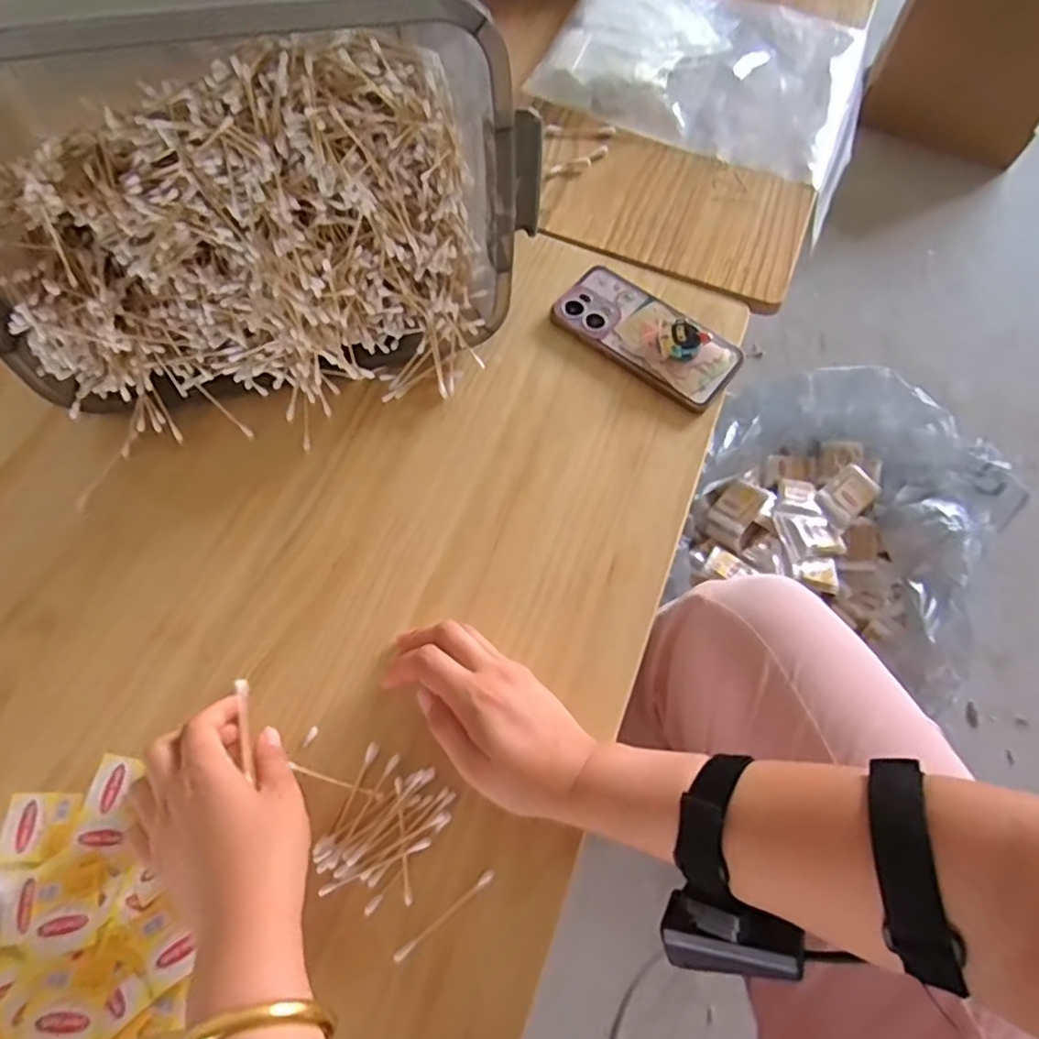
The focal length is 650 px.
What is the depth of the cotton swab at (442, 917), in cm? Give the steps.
Edge pixels: (393, 961), (494, 871)
Physical size across the view ≈ 8.1 cm
Size in pixels = √((494 - 393)² + (961 - 871)²) = 135 px
Distance from the camera = focal length · physical size / size in pixels = 650 · 8.1 / 135 = 39.0 cm
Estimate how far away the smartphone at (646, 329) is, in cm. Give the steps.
Edge pixels: (567, 289), (725, 388)
Physical size across the view ≈ 16.3 cm
Size in pixels = √((725 - 567)² + (388 - 289)²) = 186 px
Distance from the camera = focal length · physical size / size in pixels = 650 · 16.3 / 186 = 57.0 cm
